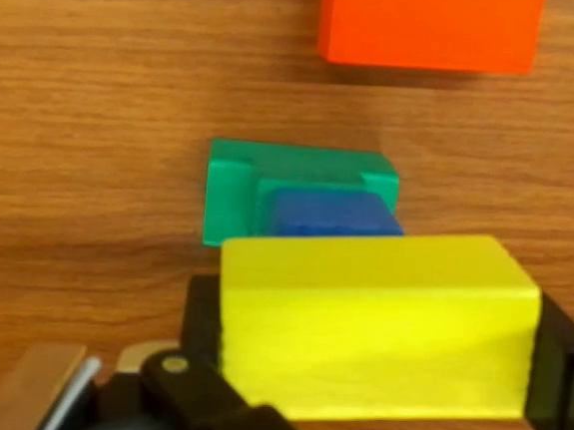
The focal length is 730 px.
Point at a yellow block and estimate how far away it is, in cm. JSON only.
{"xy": [379, 326], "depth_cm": 14.1}
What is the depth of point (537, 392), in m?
0.142
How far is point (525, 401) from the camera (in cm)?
14.6
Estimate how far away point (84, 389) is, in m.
0.113
